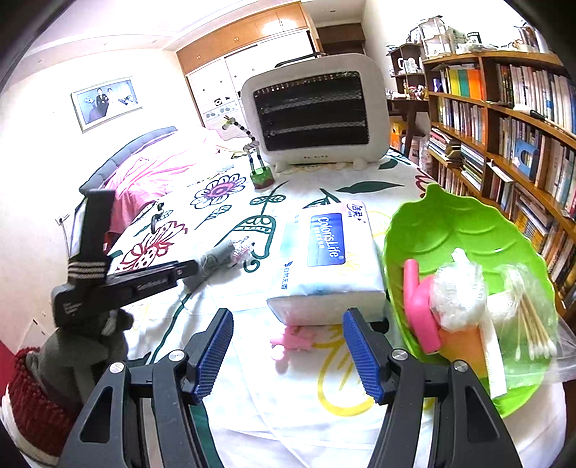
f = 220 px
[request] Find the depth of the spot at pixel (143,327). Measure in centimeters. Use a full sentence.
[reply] The distance from the camera to the spot at pixel (143,327) is 23.6 centimetres.
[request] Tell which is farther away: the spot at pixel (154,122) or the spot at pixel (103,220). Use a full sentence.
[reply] As for the spot at pixel (154,122) and the spot at pixel (103,220), the farther away is the spot at pixel (154,122).
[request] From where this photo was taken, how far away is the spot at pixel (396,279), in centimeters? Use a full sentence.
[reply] The distance from the camera to the spot at pixel (396,279) is 17.1 centimetres.
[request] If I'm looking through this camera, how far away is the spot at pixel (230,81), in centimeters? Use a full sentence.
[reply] From the lens, the spot at pixel (230,81) is about 281.4 centimetres away.
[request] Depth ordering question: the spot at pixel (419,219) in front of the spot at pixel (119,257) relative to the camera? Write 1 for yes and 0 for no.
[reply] 1
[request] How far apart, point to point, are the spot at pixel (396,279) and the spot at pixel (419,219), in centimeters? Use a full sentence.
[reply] The distance of the spot at pixel (396,279) from the spot at pixel (419,219) is about 9.1 centimetres.
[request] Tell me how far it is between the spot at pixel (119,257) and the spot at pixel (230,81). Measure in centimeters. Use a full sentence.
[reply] The distance from the spot at pixel (119,257) to the spot at pixel (230,81) is 382.4 centimetres.
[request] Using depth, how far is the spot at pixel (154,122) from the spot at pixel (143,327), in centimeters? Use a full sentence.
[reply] From the spot at pixel (154,122) to the spot at pixel (143,327) it is 334.3 centimetres.
